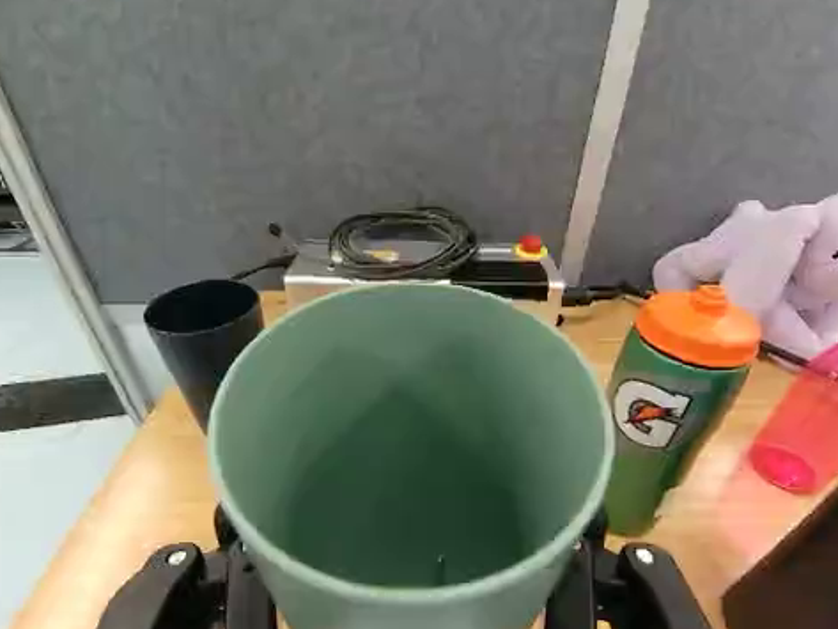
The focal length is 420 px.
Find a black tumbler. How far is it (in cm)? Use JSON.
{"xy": [188, 310], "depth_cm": 37.7}
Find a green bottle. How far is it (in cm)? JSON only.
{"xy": [691, 342], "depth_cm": 25.3}
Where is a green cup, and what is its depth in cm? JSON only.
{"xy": [411, 443], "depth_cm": 14.9}
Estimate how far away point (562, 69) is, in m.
0.566
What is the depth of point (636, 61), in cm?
55.8
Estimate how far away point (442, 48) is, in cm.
55.0
